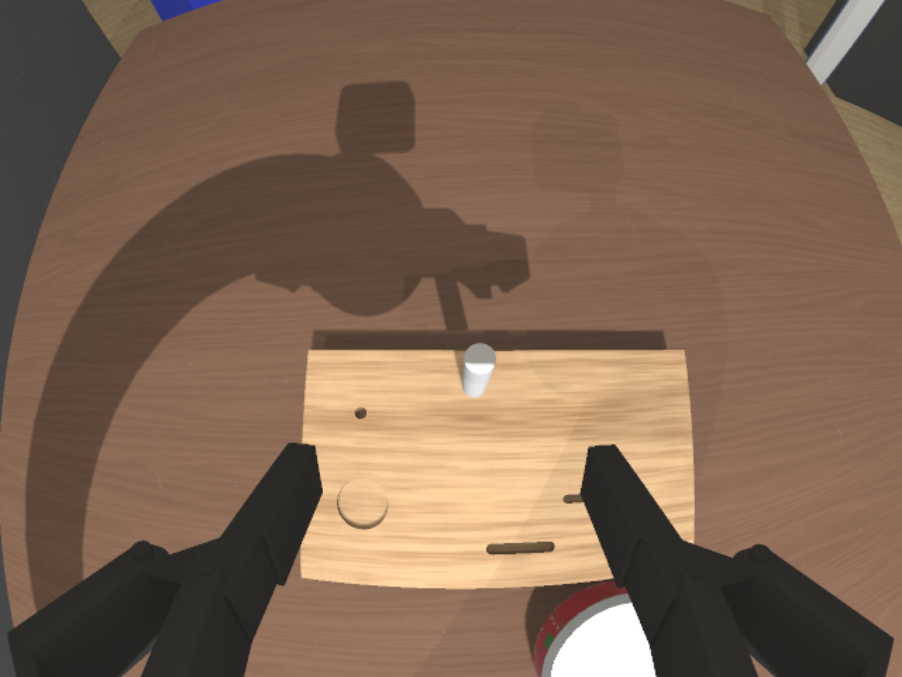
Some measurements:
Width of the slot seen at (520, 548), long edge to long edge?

0.2 inches.

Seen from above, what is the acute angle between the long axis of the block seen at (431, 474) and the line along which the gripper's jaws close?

0°.

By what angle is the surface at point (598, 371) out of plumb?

90°.

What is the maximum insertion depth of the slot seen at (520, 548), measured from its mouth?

0.3 inches.

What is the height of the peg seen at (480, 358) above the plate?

2.4 inches.

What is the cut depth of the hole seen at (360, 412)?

0.4 inches.

